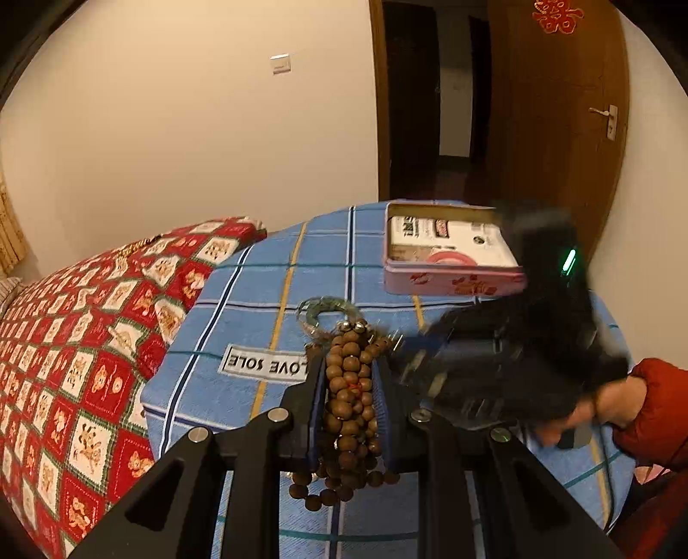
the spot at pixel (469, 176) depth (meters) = 2.64
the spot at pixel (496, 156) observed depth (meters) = 1.35
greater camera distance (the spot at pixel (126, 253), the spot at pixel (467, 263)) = spot at pixel (126, 253)
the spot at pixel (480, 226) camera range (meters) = 0.39
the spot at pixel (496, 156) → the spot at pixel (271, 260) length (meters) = 1.70
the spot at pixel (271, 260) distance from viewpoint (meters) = 0.37
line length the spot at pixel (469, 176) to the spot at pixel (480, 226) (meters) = 2.86
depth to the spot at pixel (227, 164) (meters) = 1.17
